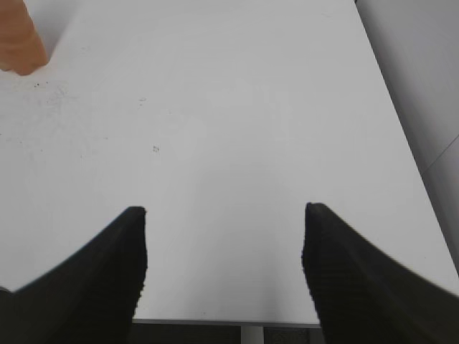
claw alignment to the bottle at (18,36) (inches): left: 10, up: 1
fingertip advance needed to reach the bottle at (18,36) (inches): 14
